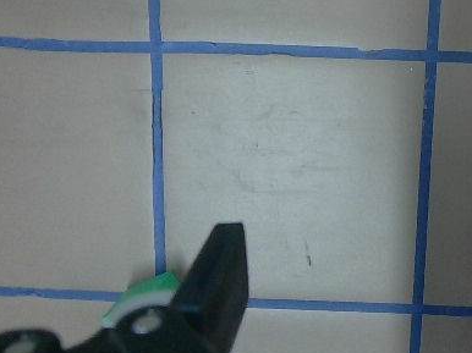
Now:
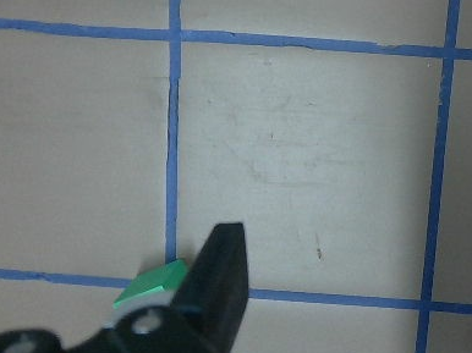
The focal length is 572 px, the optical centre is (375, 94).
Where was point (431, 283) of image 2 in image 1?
[422, 287]
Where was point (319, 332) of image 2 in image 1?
[312, 339]
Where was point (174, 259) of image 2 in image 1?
[164, 271]
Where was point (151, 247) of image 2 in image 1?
[140, 259]
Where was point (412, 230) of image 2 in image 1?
[401, 234]
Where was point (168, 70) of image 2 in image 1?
[150, 82]
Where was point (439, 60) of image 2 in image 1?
[422, 63]
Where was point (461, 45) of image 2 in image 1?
[444, 48]
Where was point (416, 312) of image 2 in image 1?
[408, 316]
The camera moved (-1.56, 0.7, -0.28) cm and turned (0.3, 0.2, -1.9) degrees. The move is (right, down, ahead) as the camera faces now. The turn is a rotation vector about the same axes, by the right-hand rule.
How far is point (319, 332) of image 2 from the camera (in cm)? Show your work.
Match in image 1: (312, 339)
Lens distortion: small
Without the rotation = (312, 339) rotated by (-0.3, -0.2, 1.9) degrees = (302, 340)
Parallax in x = 302 − 319 = -17 px
Pixels from centre = 302 − 375 = -73 px
Depth = (focal length × move right − pixels from centre × move ahead) ÷ parallax = (572 × (-1.56) − (-73) × (-0.28)) ÷ (-17) = (-892.32 − 20.44) ÷ (-17) = -912.76 ÷ (-17) = 53.7 cm
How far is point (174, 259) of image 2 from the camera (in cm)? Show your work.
Match in image 1: (164, 271)
Lens distortion: small
Without the rotation = (164, 271) rotated by (-0.3, -0.2, 1.9) degrees = (156, 267)
Parallax in x = 156 − 174 = -18 px
Pixels from centre = 156 − 375 = -219 px
Depth = (focal length × move right − pixels from centre × move ahead) ÷ parallax = (572 × (-1.56) − (-219) × (-0.28)) ÷ (-18) = (-892.32 − 61.32) ÷ (-18) = -953.64 ÷ (-18) = 53.0 cm
